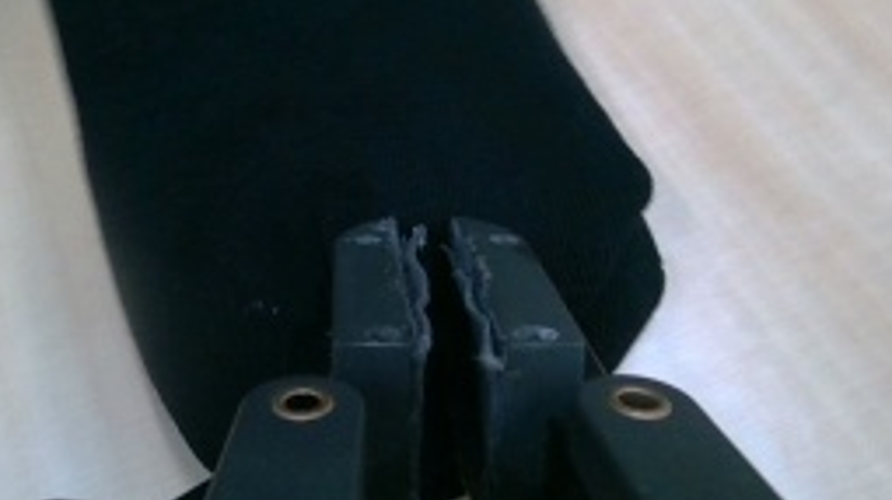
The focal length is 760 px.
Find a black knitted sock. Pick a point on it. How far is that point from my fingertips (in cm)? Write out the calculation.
Where the fingertips would meet: at (422, 288), depth ≈ 11.2 cm
Black knitted sock: at (323, 82), depth ≈ 12.0 cm
Ahead = object depth − fingertip depth = 12.0 − 11.2 = 0.8 cm
Right of the fingertips ≈ -1.5 cm
Down from the fingertips ≈ -3.2 cm
Distance = √(ahead² + right² + down²) = √(0.8² + (-1.5)² + (-3.2)²) = 3.6 cm
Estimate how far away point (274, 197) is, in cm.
10.7
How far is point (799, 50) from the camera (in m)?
0.134
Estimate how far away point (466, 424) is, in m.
0.081
